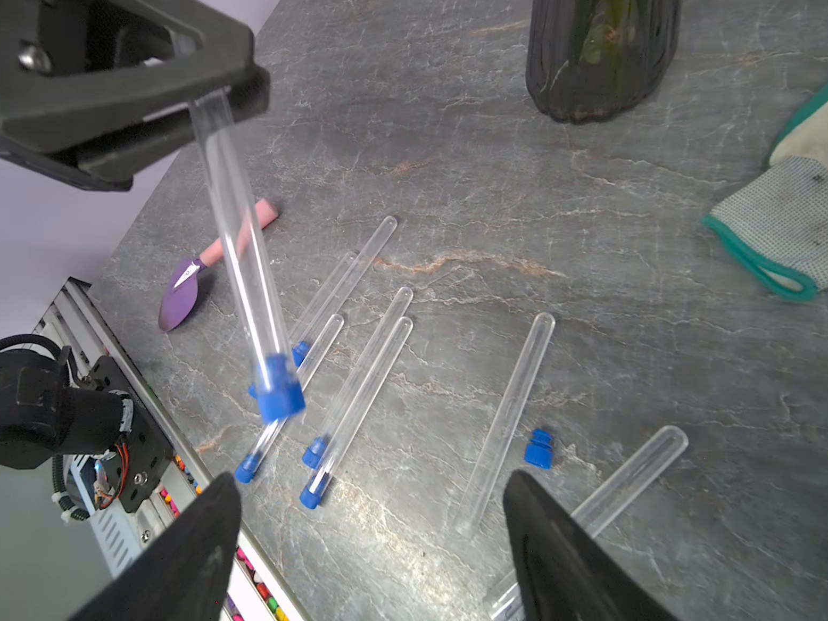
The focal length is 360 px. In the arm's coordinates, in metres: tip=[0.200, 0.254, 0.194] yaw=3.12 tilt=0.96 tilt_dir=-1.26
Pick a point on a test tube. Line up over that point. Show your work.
Test tube: at (514, 400)
Spot straight below the gripper: (483, 480)
Offset right in the picture ≈ 0.027 m
Offset up in the picture ≈ 0.048 m
Picture right, in the arm's axes = (cos(yaw), sin(yaw)) = (cos(3.12), sin(3.12)) = (-1.000, 0.022)
Picture up, in the arm's axes = (-sin(yaw), cos(yaw)) = (-0.022, -1.000)
Move = offset right · picture right + offset up · picture up = 0.027 · (-1.000, 0.022) + 0.048 · (-0.022, -1.000) = (-0.028, -0.047) m
Target = tip + move = (0.200, 0.254) + (-0.028, -0.047) = (0.172, 0.207) m
Distance to move = √((-0.028)² + (-0.047)²) = 0.055 m
Lined up already (within 0.02 m)? 0.055 ≥ 0.02, so no
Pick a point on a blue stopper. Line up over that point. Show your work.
Blue stopper: at (539, 455)
Spot straight below the gripper: (483, 480)
Offset right in the picture ≈ 0.038 m
Offset up in the picture ≈ 0.015 m
Picture right, in the arm's axes = (cos(yaw), sin(yaw)) = (cos(3.12), sin(3.12)) = (-1.000, 0.022)
Picture up, in the arm's axes = (-sin(yaw), cos(yaw)) = (-0.022, -1.000)
Move = offset right · picture right + offset up · picture up = 0.038 · (-1.000, 0.022) + 0.015 · (-0.022, -1.000) = (-0.038, -0.014) m
Target = tip + move = (0.200, 0.254) + (-0.038, -0.014) = (0.162, 0.240) m
Distance to move = √((-0.038)² + (-0.014)²) = 0.040 m
Lined up already (within 0.02 m)? 0.040 ≥ 0.02, so no
